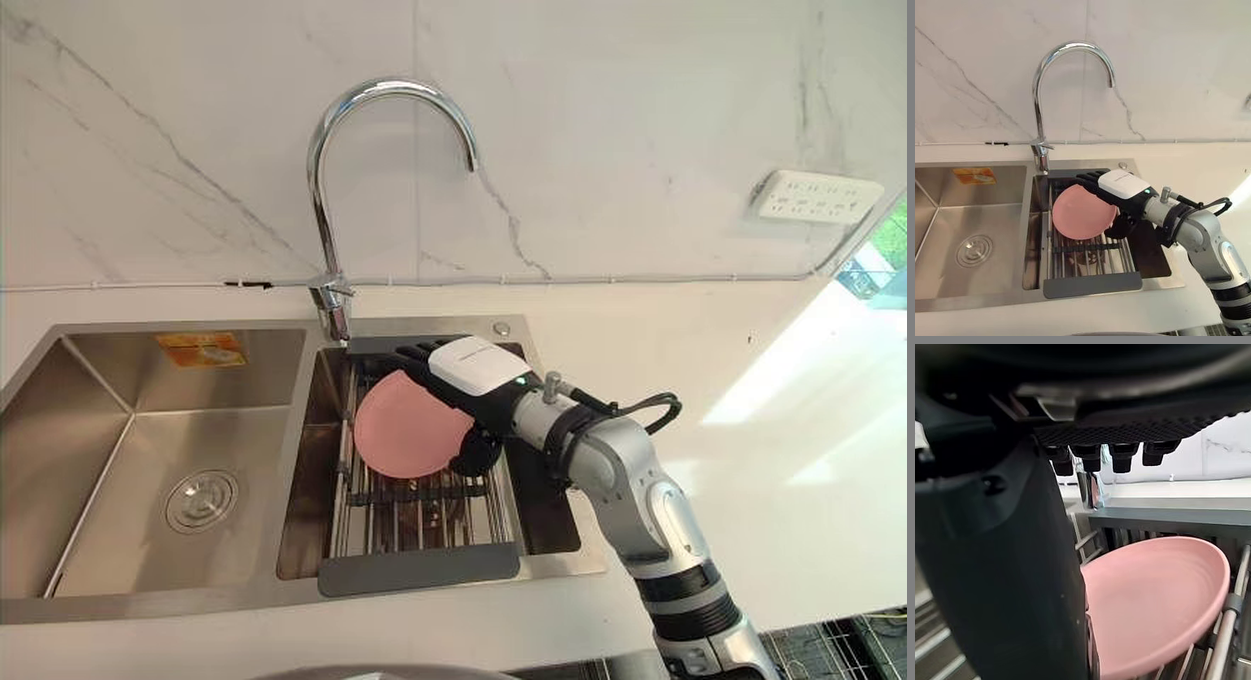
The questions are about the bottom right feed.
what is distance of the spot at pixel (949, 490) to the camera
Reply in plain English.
It's about 0.044 m away.
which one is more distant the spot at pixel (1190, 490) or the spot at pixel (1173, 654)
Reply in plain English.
The spot at pixel (1190, 490) is the more distant one.
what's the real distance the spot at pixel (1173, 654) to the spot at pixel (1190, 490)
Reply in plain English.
Roughly 0.288 m.
